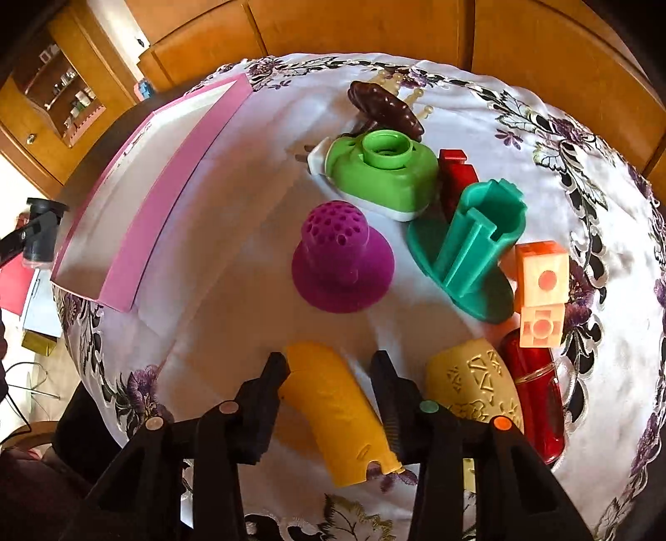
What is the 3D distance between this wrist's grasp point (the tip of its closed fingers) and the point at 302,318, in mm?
27

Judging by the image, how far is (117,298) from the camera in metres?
0.137

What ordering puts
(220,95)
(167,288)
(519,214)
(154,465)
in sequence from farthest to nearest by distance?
(220,95) > (167,288) > (519,214) > (154,465)

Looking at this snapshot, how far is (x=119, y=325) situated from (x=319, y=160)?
191 millimetres

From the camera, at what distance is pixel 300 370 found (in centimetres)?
10.2

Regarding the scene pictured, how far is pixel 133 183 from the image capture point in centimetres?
22.5

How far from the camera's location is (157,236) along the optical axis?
17.0 cm

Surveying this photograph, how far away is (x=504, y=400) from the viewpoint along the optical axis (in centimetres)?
8.0

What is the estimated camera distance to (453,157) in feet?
0.405

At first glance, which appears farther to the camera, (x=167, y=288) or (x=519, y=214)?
(x=167, y=288)

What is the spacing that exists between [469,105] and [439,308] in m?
0.220

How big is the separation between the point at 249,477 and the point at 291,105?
30.6 cm

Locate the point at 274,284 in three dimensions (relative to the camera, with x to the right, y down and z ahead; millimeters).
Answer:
(-30, -4, 142)

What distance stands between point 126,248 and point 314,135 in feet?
0.561

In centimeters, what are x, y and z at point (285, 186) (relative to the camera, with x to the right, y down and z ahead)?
(-2.9, -7.3, 16.7)

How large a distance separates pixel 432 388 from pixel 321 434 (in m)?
0.049

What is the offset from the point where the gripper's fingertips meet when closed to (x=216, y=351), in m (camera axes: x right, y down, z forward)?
(-0.064, -0.003, 0.003)

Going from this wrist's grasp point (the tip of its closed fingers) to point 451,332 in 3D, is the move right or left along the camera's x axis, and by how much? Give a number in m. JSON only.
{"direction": "right", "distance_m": 0.062}

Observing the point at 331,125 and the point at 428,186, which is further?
the point at 331,125

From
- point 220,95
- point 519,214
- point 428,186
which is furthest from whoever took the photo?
point 220,95

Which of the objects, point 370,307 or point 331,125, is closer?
point 370,307

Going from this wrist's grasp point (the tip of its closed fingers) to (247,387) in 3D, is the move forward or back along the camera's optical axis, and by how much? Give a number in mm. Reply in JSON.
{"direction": "back", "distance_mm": 40}

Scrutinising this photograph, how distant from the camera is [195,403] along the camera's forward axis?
0.122m

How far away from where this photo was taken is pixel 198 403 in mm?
122

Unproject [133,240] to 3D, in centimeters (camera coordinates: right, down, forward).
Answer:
(-14.1, -3.7, 14.5)

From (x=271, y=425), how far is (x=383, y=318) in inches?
2.98

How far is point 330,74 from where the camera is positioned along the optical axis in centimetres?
23.0
